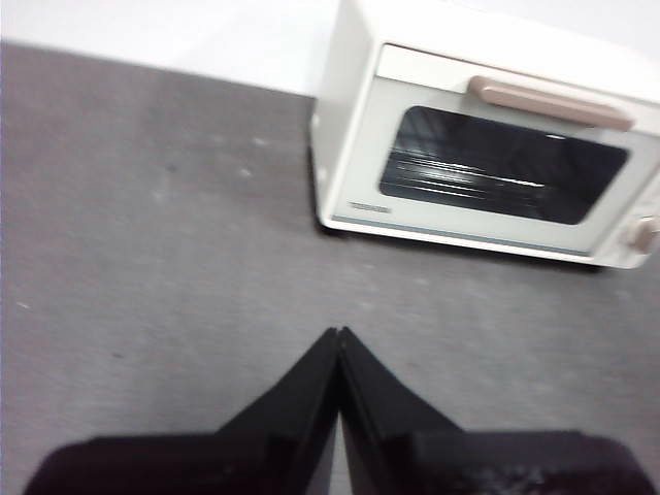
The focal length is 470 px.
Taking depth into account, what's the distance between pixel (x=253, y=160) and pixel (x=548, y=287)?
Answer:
35.9 cm
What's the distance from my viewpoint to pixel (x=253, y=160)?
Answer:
55.1 cm
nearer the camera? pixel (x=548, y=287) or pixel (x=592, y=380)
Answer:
pixel (x=592, y=380)
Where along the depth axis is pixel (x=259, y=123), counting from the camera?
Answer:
62.4 cm
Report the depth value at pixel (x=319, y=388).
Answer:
9.4 cm
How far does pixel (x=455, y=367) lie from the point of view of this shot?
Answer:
38.4 cm
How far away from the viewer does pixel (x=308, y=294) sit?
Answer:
40.7 cm
